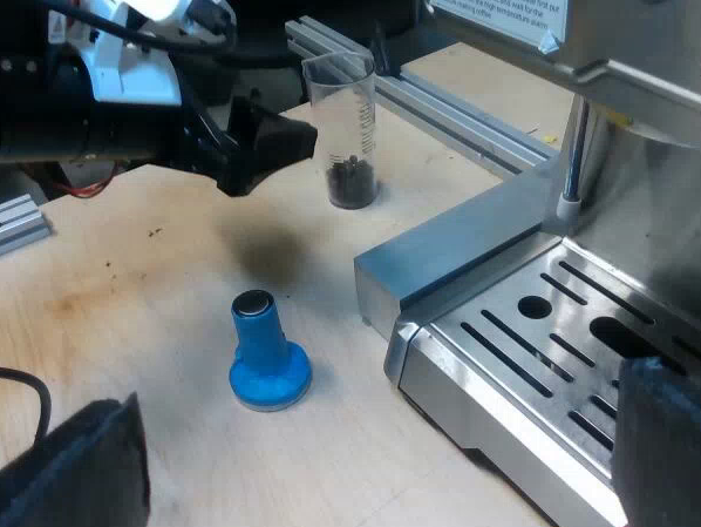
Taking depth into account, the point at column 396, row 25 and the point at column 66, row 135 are 1177 millimetres apart.
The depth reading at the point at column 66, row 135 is 373 millimetres.
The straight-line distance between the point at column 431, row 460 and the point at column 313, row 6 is 1256 millimetres.
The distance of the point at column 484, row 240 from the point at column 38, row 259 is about 350 millimetres.
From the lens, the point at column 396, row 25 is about 1450 millimetres away.
